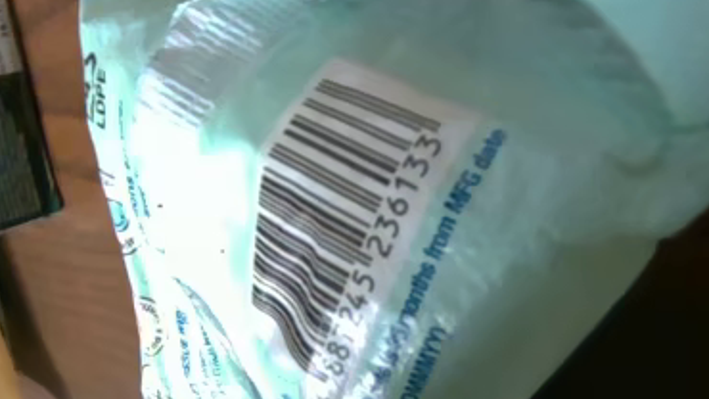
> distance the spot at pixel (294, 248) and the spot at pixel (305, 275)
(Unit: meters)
about 0.003 m
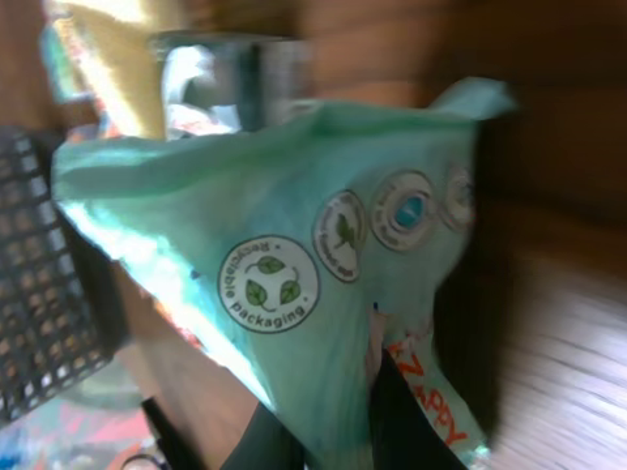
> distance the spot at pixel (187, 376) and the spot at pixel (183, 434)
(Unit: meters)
about 0.186 m
